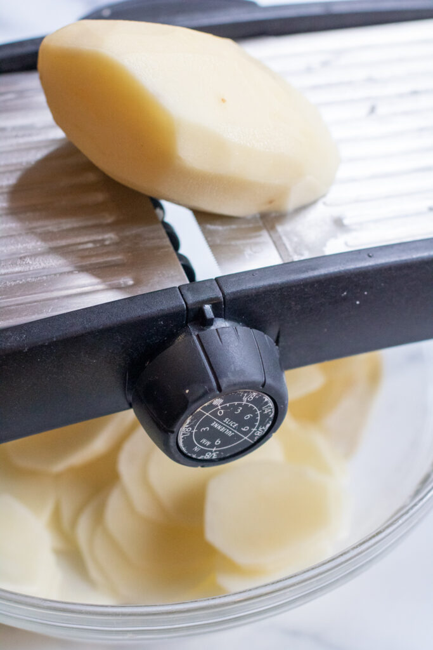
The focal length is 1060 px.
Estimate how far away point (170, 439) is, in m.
0.321
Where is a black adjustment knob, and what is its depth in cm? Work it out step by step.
Location: (213, 395)
Edge pixels: (146, 431), (277, 358)
Apparent span = √((277 − 146)² + (431 − 358)²) = 150 px
Actual span ≈ 4.5 cm
Distance = focal length × actual span ÷ apparent span = 1060 × 4.5 ÷ 150 = 31.8 cm
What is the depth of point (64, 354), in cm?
31.1
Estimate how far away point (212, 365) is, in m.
0.313
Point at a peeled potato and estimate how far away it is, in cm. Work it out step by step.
Location: (186, 116)
Edge pixels: (40, 56), (331, 179)
Apparent span = √((331 − 40)² + (179 − 56)²) = 316 px
Actual span ≈ 10.1 cm
Distance = focal length × actual span ÷ apparent span = 1060 × 10.1 ÷ 316 = 33.9 cm
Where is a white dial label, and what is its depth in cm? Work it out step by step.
Location: (226, 425)
Edge pixels: (180, 449), (273, 403)
Apparent span = √((273 − 180)² + (449 − 403)²) = 104 px
Actual span ≈ 3.2 cm
Distance = focal length × actual span ÷ apparent span = 1060 × 3.2 ÷ 104 = 32.6 cm
